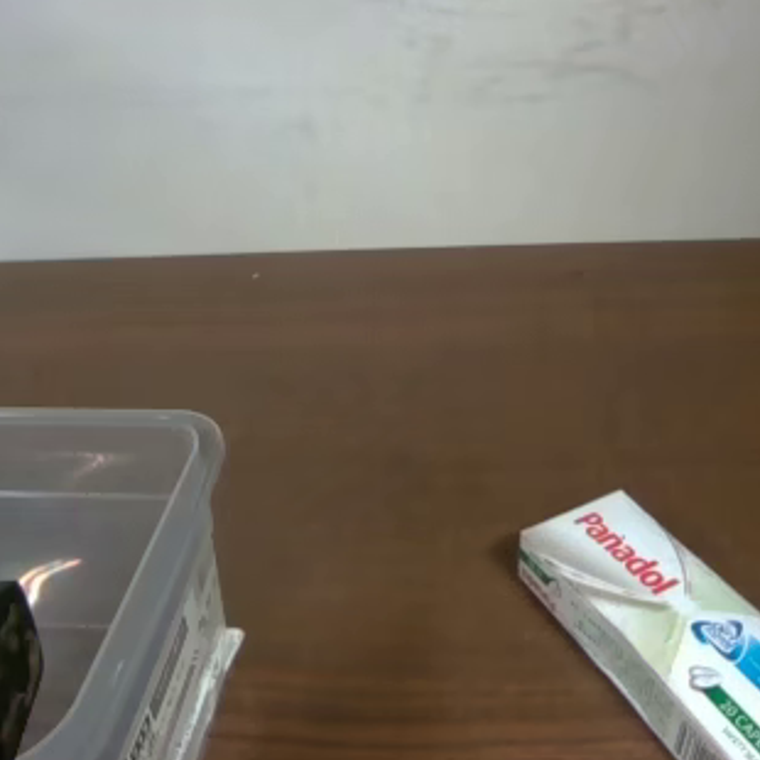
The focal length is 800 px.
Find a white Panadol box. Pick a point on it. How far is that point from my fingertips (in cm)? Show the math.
Where the fingertips would meet: pixel (417, 625), depth ≈ 9.5 cm
White Panadol box: pixel (746, 707), depth ≈ 23.7 cm
Ahead = object depth − fingertip depth = 23.7 − 9.5 = 14.2 cm
Right of the fingertips ≈ 9.8 cm
Down from the fingertips ≈ 7.7 cm
Straight-line distance = √(ahead² + right² + down²) = √(14.2² + 9.8² + 7.7²) = 18.9 cm
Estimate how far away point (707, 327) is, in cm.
50.1
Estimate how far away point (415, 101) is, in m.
0.573
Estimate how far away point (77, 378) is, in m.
0.475
